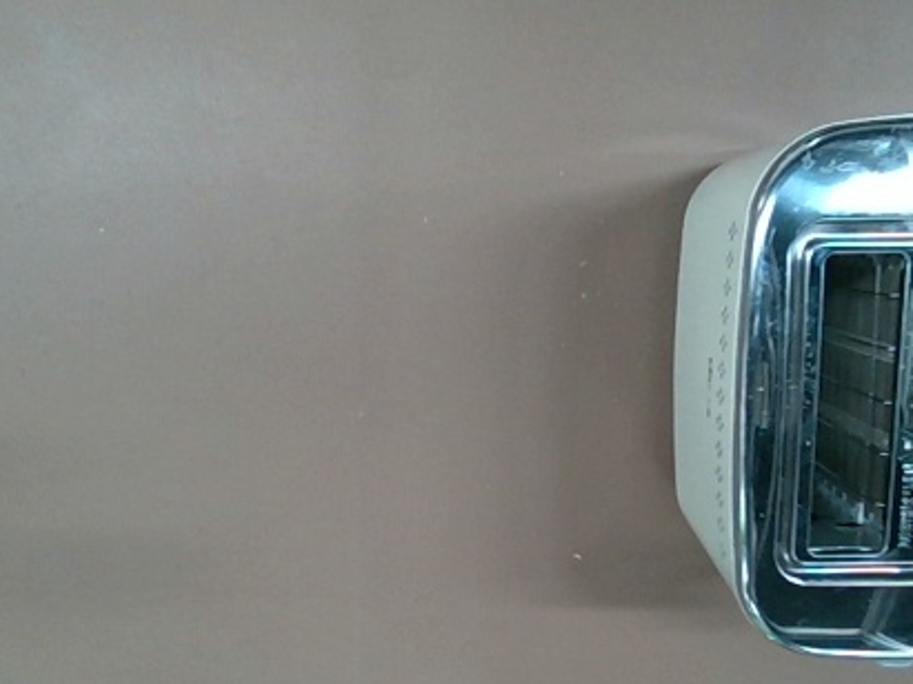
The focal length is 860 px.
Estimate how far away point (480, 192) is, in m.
0.549
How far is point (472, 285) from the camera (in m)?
0.561
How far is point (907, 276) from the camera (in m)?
0.378
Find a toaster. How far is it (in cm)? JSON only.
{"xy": [887, 274], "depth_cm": 38.6}
